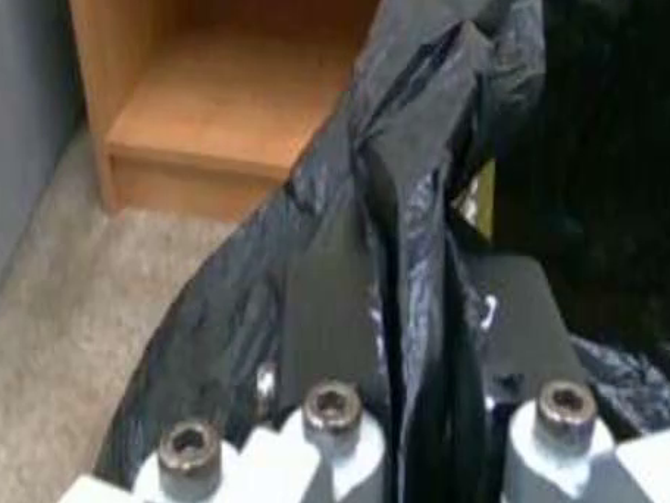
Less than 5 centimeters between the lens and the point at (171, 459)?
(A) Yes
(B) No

B

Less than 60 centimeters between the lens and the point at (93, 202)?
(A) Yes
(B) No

B

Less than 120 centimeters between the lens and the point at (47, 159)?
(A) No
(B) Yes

B

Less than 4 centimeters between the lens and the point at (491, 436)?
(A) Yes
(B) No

B

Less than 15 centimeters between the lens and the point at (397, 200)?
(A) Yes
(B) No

A

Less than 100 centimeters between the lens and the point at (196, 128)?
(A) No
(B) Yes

B

